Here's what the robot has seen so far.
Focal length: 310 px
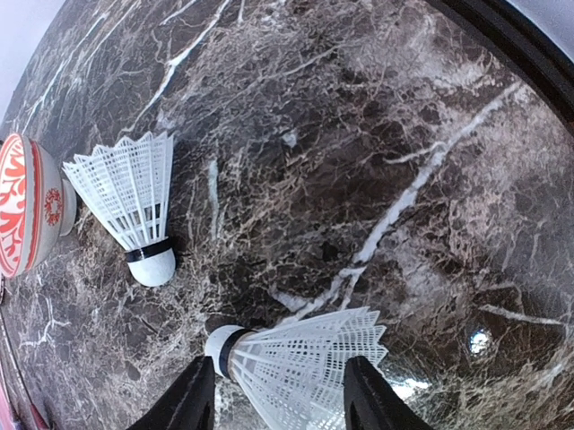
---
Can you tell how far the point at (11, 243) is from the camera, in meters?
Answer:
0.146
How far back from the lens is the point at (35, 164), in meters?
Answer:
0.163
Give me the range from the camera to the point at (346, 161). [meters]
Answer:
0.131
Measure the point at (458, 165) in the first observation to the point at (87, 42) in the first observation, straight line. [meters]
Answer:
0.331
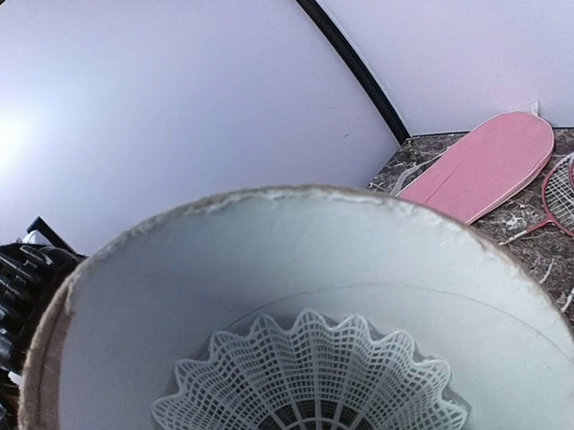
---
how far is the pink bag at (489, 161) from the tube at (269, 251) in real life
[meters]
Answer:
0.570
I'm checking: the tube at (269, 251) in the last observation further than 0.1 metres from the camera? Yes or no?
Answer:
No
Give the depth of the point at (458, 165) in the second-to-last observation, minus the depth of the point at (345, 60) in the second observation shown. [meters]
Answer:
-0.615
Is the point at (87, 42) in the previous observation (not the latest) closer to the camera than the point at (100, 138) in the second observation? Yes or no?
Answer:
Yes
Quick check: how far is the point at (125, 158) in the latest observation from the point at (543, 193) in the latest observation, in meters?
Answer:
0.732
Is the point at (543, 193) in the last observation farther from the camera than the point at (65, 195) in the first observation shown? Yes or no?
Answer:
Yes
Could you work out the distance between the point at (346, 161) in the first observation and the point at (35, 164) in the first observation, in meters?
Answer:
0.199
